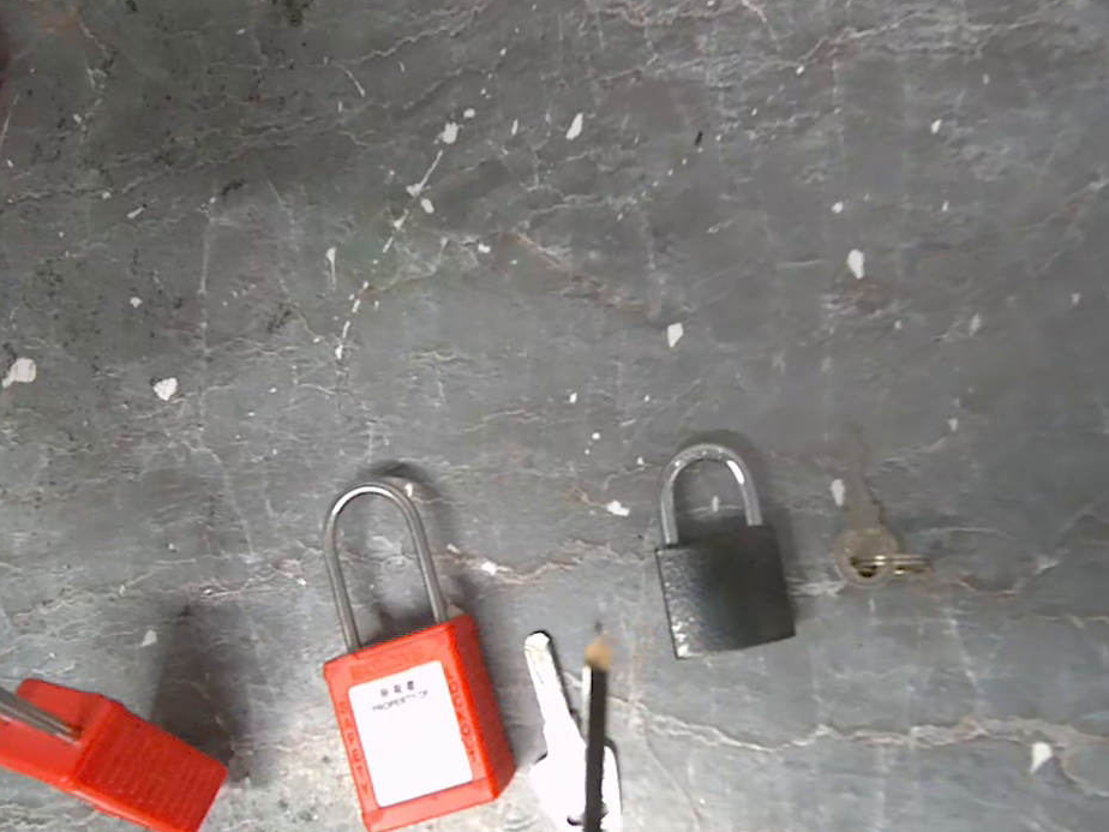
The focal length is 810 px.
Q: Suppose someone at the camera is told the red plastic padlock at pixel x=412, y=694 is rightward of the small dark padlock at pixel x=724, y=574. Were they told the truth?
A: No.
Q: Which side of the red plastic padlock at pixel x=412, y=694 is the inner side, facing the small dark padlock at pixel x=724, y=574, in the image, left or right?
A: Right.
